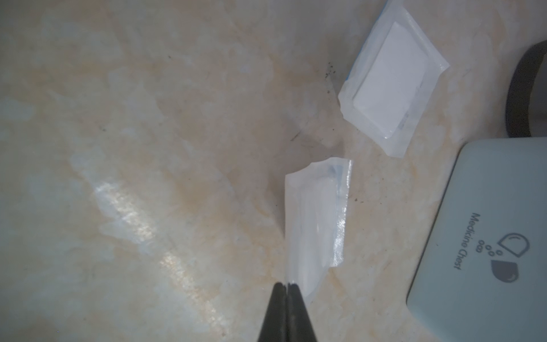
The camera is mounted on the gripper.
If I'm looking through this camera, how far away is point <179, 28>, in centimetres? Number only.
11.1

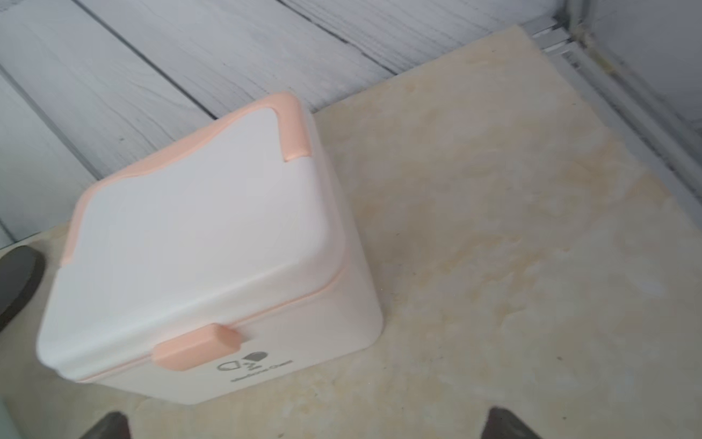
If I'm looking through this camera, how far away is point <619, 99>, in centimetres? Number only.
36.0

